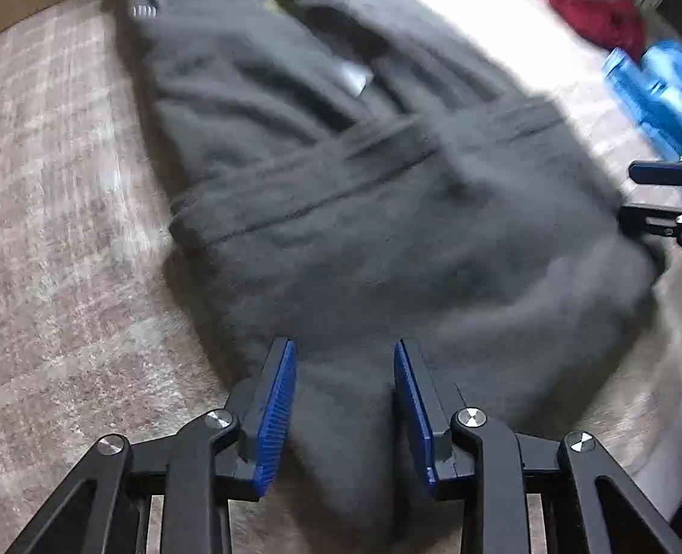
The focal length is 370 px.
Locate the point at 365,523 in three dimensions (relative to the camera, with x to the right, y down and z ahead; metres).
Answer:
(0.008, 0.087, 0.109)

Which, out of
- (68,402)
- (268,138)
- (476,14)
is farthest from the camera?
(476,14)

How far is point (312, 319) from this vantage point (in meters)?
0.128

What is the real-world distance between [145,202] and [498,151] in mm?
177

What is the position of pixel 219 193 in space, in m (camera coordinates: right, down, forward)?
(-0.048, -0.032, 0.137)

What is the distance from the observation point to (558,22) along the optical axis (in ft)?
1.131

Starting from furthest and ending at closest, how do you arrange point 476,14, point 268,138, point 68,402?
1. point 476,14
2. point 268,138
3. point 68,402

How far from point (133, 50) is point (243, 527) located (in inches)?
10.56

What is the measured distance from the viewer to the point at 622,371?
0.156 metres

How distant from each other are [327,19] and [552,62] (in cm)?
23.8

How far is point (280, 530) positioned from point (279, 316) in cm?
8.3

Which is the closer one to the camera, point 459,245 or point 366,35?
point 459,245

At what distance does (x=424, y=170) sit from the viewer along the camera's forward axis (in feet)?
0.509

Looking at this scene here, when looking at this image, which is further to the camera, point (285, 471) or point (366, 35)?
point (366, 35)

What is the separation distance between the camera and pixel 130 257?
0.139 metres

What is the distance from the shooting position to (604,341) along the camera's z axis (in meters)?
0.148

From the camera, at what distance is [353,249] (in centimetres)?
13.7

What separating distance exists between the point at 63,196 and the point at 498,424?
199 mm

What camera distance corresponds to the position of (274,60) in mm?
173

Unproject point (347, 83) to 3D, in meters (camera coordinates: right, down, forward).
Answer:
(0.003, -0.104, 0.181)

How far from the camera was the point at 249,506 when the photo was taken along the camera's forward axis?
11.6 centimetres

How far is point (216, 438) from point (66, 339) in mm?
101
